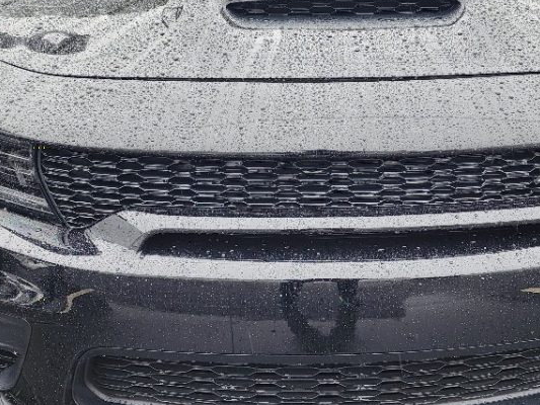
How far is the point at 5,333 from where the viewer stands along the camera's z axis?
1271mm

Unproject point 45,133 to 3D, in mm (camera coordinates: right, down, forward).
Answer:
(-388, -122, 1181)

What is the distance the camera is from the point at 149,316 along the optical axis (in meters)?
1.17

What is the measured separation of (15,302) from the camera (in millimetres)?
1224

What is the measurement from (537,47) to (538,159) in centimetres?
26

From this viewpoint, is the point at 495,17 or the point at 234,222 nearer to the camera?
the point at 234,222

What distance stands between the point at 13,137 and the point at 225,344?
0.52 m

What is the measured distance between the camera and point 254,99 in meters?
1.16

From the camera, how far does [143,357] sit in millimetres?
1211

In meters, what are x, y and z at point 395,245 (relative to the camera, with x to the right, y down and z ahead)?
(0.22, 0.07, 1.15)

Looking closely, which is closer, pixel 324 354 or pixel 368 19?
pixel 324 354

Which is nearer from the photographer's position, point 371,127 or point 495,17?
point 371,127

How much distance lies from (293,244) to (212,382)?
308 mm

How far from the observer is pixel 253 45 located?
50.3 inches

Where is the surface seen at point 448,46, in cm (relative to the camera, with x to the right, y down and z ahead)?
(35, -30, 126)

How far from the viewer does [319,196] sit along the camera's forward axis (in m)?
1.15

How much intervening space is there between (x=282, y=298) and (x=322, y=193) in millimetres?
188

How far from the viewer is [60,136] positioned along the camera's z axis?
1172 mm

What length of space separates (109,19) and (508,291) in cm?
98

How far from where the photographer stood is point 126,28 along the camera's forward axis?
4.56ft

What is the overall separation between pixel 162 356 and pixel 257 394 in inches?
7.5
